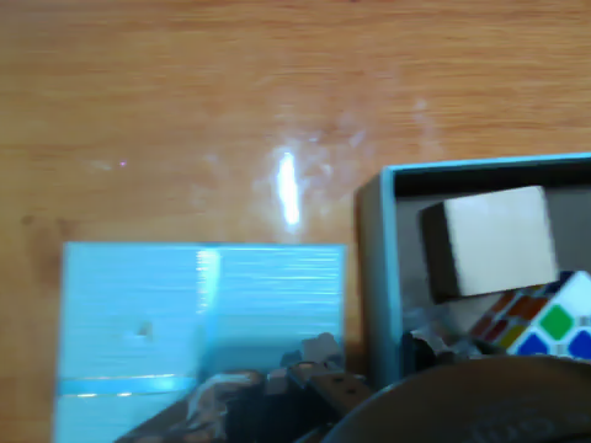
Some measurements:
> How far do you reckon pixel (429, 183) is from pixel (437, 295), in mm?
66 millimeters
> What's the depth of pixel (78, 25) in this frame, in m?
0.329 meters
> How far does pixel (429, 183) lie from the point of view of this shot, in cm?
28.7 centimeters
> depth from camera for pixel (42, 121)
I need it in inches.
12.8 inches
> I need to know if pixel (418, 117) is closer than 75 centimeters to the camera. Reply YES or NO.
YES
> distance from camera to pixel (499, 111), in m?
0.338 meters
